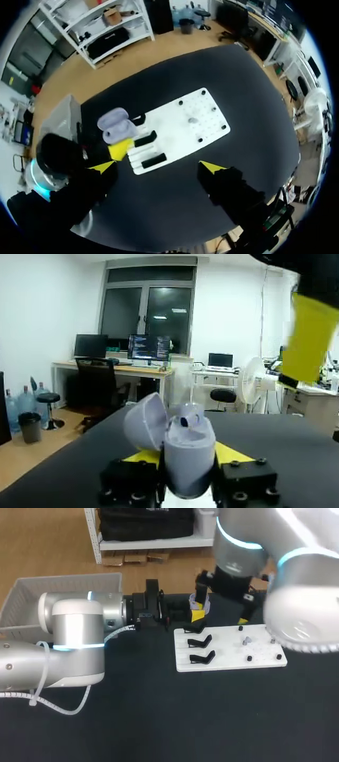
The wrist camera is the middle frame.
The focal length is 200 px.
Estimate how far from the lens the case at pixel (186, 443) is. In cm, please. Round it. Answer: The z-distance from the camera to the case at pixel (186, 443) is 9 centimeters.
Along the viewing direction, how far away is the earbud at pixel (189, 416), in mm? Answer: The earbud at pixel (189, 416) has a depth from the camera of 101 millimeters.
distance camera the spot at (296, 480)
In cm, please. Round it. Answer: From where the picture was taken, the spot at (296, 480) is about 26 centimeters away.
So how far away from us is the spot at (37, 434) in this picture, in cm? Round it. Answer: From the lens, the spot at (37, 434) is about 160 centimeters away.
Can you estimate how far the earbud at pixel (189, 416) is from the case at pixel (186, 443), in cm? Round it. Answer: The case at pixel (186, 443) and the earbud at pixel (189, 416) sit about 2 centimeters from each other.
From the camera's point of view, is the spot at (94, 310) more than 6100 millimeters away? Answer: No.
